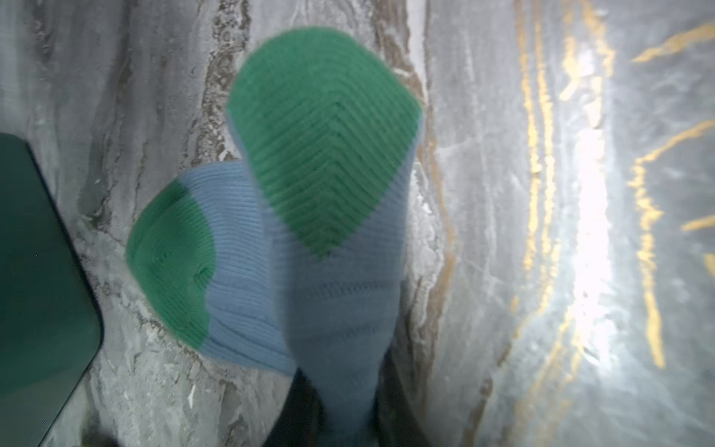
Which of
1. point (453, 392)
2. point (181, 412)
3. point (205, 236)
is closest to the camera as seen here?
point (453, 392)

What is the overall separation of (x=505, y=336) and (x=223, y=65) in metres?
0.16

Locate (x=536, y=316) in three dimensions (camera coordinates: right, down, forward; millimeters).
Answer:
(57, 30, 77)

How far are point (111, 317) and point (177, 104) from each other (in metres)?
0.16

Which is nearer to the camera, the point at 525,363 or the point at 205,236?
the point at 525,363

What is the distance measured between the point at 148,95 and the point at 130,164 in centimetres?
4.5

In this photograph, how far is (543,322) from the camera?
7.7 centimetres

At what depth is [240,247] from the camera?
117 millimetres

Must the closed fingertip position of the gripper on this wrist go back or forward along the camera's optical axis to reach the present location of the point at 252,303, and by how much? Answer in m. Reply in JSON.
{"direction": "forward", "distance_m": 0.023}

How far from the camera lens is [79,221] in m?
0.20

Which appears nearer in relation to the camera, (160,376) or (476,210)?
(476,210)

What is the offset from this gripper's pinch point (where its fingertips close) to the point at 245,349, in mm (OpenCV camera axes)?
(-51, 13, 29)

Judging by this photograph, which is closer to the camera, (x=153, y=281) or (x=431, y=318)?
(x=431, y=318)

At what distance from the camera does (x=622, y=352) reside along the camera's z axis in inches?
2.74

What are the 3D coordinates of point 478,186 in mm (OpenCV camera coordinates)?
(41, -8, 82)

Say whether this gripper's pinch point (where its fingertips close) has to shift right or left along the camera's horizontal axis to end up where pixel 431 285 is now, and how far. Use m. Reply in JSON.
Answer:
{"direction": "right", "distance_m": 0.029}

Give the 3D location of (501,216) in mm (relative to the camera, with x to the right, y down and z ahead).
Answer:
(47, 1, 80)

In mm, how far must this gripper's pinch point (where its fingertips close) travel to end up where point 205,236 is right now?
87

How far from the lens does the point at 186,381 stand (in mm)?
151

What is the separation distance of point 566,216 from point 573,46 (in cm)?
4.5

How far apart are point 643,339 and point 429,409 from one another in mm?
66

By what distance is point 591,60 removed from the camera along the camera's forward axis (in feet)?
0.23

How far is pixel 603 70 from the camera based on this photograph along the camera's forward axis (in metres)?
0.07

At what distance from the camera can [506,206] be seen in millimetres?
79

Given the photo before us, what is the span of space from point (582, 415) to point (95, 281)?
290 mm

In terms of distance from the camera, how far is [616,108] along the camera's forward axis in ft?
0.22

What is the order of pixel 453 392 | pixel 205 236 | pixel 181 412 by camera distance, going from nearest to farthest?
1. pixel 453 392
2. pixel 205 236
3. pixel 181 412
